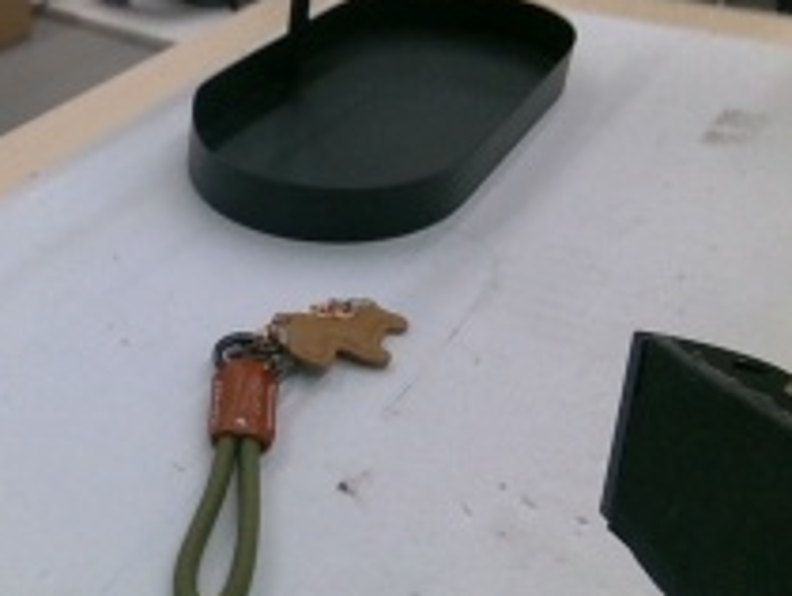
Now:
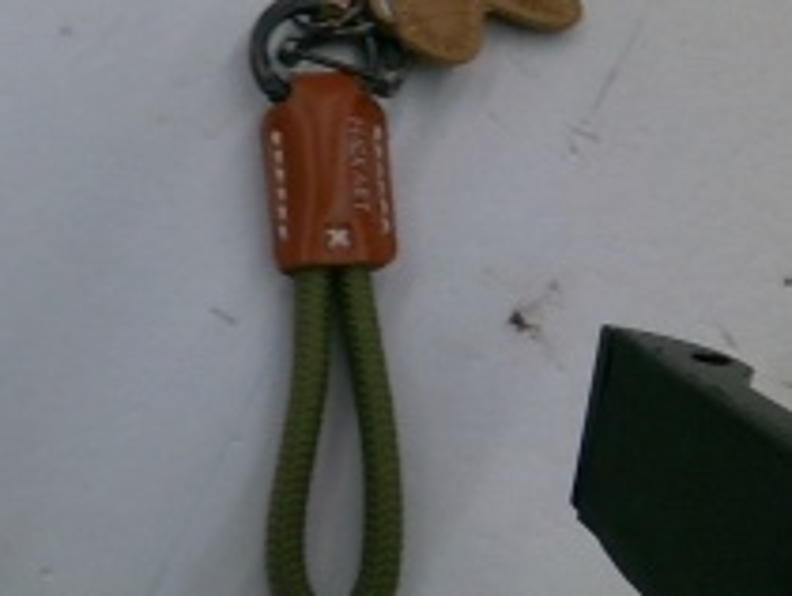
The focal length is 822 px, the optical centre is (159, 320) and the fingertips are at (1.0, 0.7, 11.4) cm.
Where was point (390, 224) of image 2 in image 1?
[271, 424]
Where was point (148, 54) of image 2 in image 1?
[164, 355]
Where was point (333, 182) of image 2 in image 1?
[242, 398]
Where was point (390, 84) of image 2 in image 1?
[283, 372]
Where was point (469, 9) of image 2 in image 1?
[328, 346]
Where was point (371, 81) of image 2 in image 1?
[274, 368]
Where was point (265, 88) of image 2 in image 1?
[216, 365]
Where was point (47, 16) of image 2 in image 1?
[116, 336]
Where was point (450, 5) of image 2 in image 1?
[318, 343]
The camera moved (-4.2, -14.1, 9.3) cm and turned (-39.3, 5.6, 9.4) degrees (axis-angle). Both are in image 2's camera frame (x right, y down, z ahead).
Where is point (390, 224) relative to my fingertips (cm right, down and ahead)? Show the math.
Same point in image 1: (271, 424)
Lens distortion: small
Corrected for the turn = (271, 424) rotated by (39.3, -5.6, -9.4) degrees = (164, -209)
Shift in y = -209 − 224 = -433 px
Pixels from centre = -209 − 320 = -529 px
Depth = (focal length × move down − pixels from centre × move ahead) ÷ shift = (822 × (-14.1) − (-529) × 9.3) ÷ (-433) = (-11590.2 − (-4919.7)) ÷ (-433) = -6670.5 ÷ (-433) = 15.4 cm
Right of the camera = (x − centre x) × depth ÷ focal length = (390 − 159) × 15.4 ÷ 822 = 4.3 cm
Down from the camera = (y − centre y) × depth ÷ focal length = (224 − 320) × 15.4 ÷ 822 = -1.8 cm
Offset = (right, down, depth) − fingertips = (4.3, -1.8, 15.4) − (1.0, 0.7, 11.4) = (3.3, -2.5, 4.0) cm
Between the fingers? no
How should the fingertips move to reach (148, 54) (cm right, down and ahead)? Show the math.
Same point in image 1: (164, 355)
Lens distortion: small
Corrected for the turn = (164, 355) rotated by (39.3, -5.6, -9.4) degrees = (22, -289)
Shift in y = -289 − 54 = -343 px
Pixels from centre = -289 − 320 = -609 px
Depth = (focal length × move down − pixels from centre × move ahead) ÷ shift = (822 × (-14.1) − (-609) × 9.3) ÷ (-343) = (-11590.2 − (-5663.7)) ÷ (-343) = -5926.5 ÷ (-343) = 17.3 cm
Right of the camera = (x − centre x) × depth ÷ focal length = (148 − 159) × 17.3 ÷ 822 = -0.2 cm
Down from the camera = (y − centre y) × depth ÷ focal length = (54 − 320) × 17.3 ÷ 822 = -5.6 cm
Offset = (right, down, depth) − fingertips = (-0.2, -5.6, 17.3) − (1.0, 0.7, 11.4) = (-1.2, -6.3, 5.9) cm
Between the fingers? no
